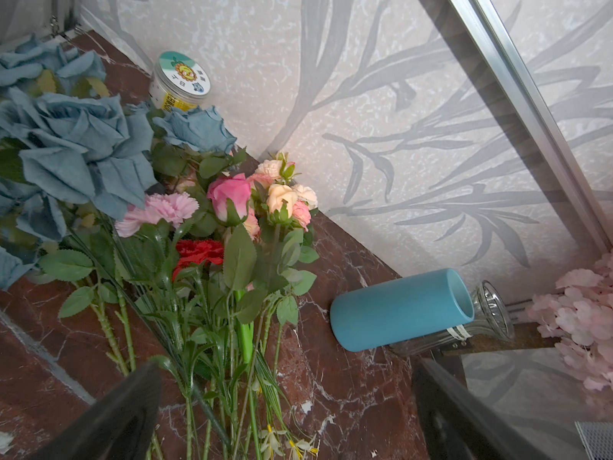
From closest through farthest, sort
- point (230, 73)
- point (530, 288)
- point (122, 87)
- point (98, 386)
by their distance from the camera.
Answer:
point (98, 386)
point (122, 87)
point (230, 73)
point (530, 288)

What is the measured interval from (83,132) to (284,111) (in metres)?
0.381

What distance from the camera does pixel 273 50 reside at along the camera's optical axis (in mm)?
414

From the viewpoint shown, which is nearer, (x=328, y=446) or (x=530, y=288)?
(x=328, y=446)

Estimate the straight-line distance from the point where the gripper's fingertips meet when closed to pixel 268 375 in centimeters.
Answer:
26.1

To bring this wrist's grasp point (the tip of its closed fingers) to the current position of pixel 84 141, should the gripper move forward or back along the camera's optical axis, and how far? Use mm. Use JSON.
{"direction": "forward", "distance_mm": 59}

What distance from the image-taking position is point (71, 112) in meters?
0.156

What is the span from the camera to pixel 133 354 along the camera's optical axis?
258 mm

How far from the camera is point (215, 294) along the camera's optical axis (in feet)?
0.967

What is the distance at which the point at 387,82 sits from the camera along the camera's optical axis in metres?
0.434

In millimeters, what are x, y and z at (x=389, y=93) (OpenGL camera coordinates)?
(138, 215, -445)

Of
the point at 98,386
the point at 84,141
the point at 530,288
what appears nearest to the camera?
the point at 84,141

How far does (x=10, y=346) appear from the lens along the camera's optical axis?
0.209 metres

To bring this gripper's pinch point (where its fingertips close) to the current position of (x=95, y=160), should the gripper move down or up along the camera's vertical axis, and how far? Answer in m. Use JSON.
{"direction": "up", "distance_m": 0.096}

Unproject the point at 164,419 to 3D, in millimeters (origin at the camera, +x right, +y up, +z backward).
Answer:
(-154, -191, -267)

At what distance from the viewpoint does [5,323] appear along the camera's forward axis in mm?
212

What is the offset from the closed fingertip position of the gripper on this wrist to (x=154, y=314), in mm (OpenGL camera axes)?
(-131, -22, -129)

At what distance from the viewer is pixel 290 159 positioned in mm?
557

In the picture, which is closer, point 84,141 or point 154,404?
point 154,404

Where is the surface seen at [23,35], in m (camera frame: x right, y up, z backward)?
(-0.438, 0.282, -0.362)

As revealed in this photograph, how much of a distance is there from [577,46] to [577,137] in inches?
5.80

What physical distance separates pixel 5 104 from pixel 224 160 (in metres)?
0.178

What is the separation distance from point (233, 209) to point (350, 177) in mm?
346

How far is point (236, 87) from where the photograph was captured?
1.515 feet

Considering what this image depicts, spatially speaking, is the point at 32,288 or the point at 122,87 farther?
the point at 122,87

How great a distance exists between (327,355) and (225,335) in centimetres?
22.7

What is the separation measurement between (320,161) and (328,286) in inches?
9.68
